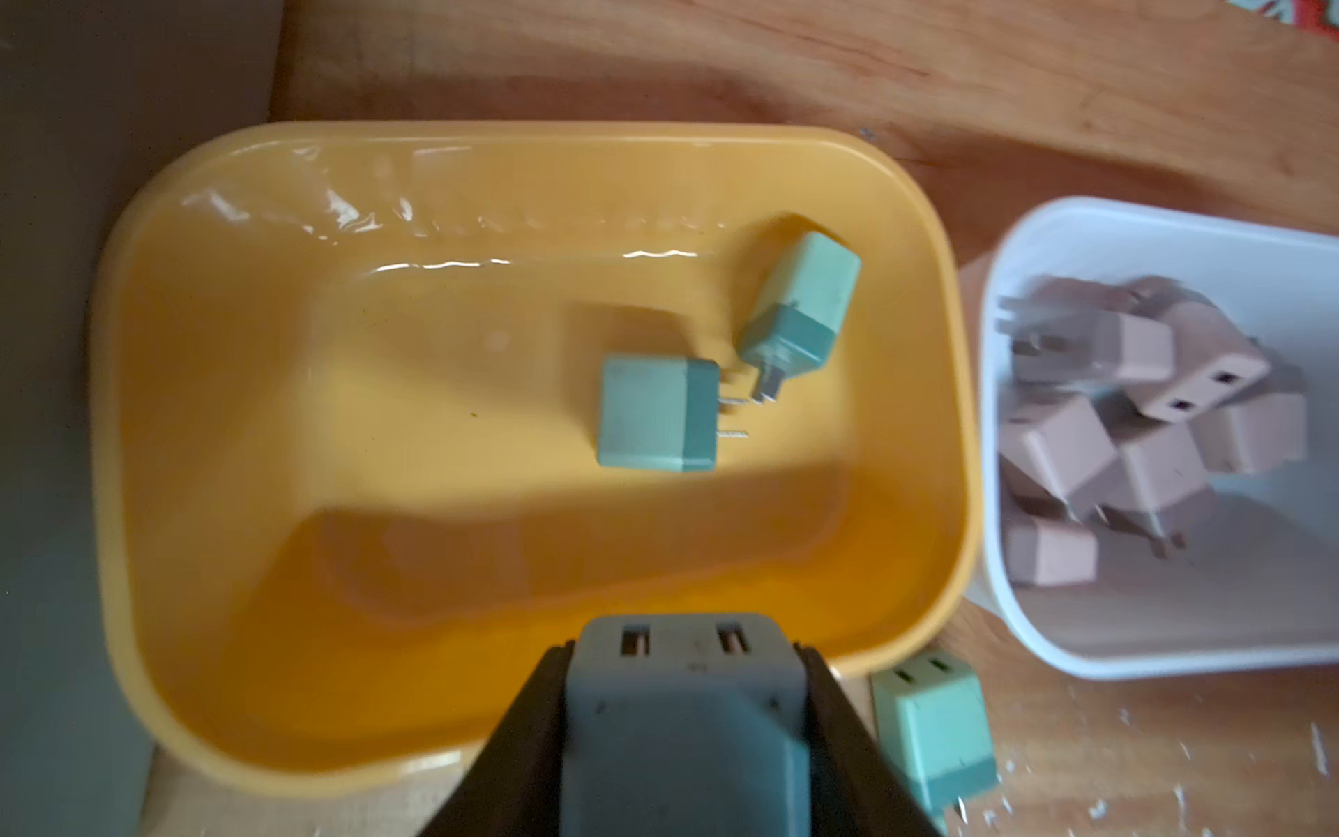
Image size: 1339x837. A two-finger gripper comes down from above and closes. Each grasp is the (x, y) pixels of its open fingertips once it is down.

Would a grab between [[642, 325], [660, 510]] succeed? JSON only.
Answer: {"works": true}

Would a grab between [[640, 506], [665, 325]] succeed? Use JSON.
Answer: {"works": true}

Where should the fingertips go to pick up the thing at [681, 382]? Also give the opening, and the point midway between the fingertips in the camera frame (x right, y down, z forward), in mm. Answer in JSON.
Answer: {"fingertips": [[570, 414], [727, 418]], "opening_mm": 66, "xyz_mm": [-10, 4, 194]}

